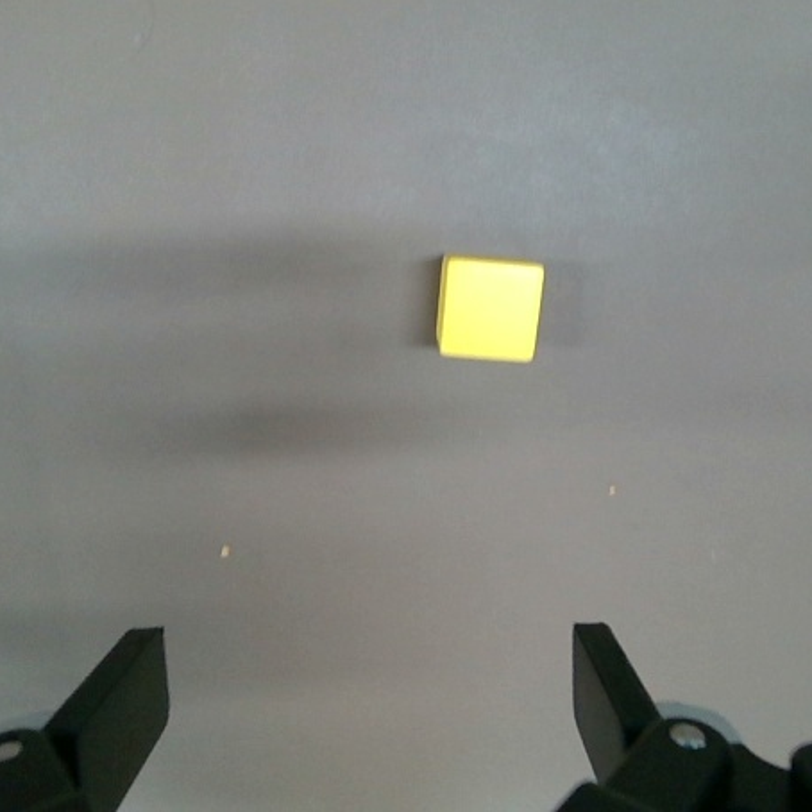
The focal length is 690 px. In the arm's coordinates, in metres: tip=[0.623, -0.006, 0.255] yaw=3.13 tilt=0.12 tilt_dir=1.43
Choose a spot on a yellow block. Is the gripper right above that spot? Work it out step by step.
Yellow block: pixel (489, 294)
Where the gripper would land: (399, 386)
Error right in the picture ≈ 0.047 m
Error up in the picture ≈ 0.059 m
Picture right, in the arm's axes = (cos(yaw), sin(yaw)) = (cos(3.13), sin(3.13)) = (-1.000, 0.012)
Picture up, in the arm's axes = (-sin(yaw), cos(yaw)) = (-0.012, -1.000)
Move = error right × picture right + error up × picture up = 0.047 × (-1.000, 0.012) + 0.059 × (-0.012, -1.000) = (-0.048, -0.058) m
Target = tip + move = (0.623, -0.006) + (-0.048, -0.058) = (0.575, -0.064) m
Length of the move = √((-0.048)² + (-0.058)²) = 0.075 m
Lined up (within 0.02 m)? 0.075 ≥ 0.02, so no
